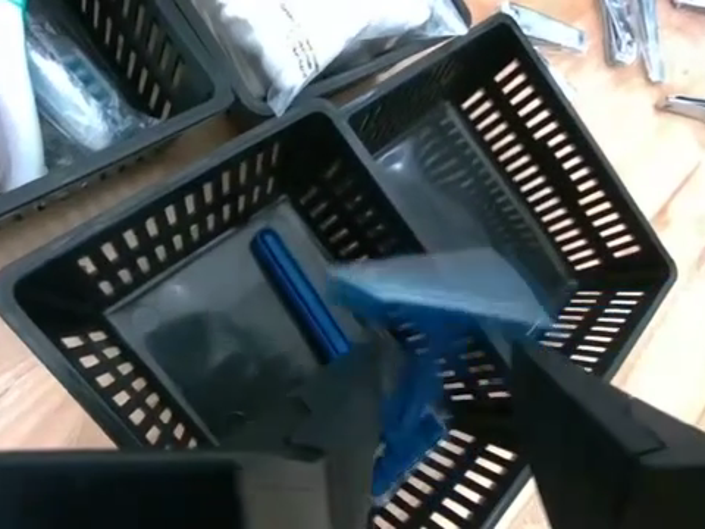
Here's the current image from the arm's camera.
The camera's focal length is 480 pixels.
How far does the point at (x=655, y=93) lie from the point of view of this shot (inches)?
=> Looks like 13.2 inches.
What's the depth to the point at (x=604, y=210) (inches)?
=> The point at (x=604, y=210) sits about 9.1 inches away.
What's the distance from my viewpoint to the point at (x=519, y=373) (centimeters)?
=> Roughly 9.4 centimeters.
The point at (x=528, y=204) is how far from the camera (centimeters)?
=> The camera is 26.1 centimeters from the point at (x=528, y=204).
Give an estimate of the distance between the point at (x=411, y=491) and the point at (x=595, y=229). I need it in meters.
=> About 0.160 meters.
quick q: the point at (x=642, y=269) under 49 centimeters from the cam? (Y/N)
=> Y
